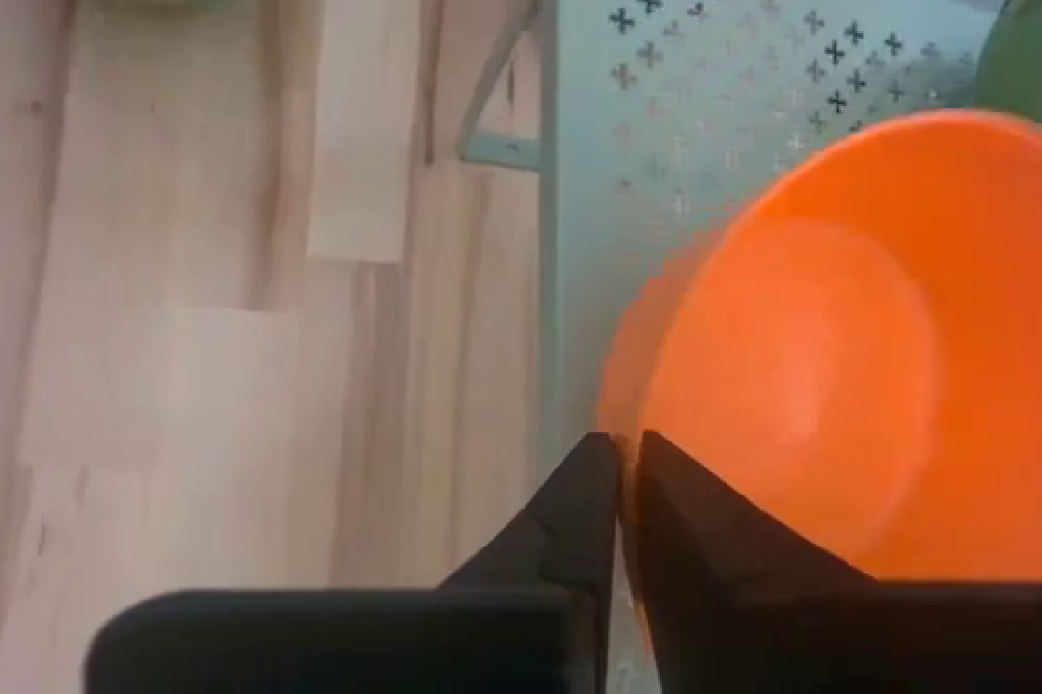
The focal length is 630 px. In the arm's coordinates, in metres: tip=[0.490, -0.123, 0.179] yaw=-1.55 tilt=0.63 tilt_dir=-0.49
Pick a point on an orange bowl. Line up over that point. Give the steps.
Orange bowl: pixel (894, 353)
Going straight down, the gripper lands at: (453, 463)
Error right in the image ≈ 0.071 m
Error up in the image ≈ 0.024 m
Image right, in the arm's axes = (cos(yaw), sin(yaw)) = (cos(-1.55), sin(-1.55)) = (0.021, -1.000)
Image up, in the arm's axes = (-sin(yaw), cos(yaw)) = (1.000, 0.021)
Move = error right × image right + error up × image up = 0.071 × (0.021, -1.000) + 0.024 × (1.000, 0.021) = (0.025, -0.070) m
New position = tip + move = (0.490, -0.123) + (0.025, -0.070) = (0.515, -0.193) m
Distance to move = √(0.025² + (-0.070)²) = 0.074 m
Lined up already (within 0.02 m)? 0.074 ≥ 0.02, so no
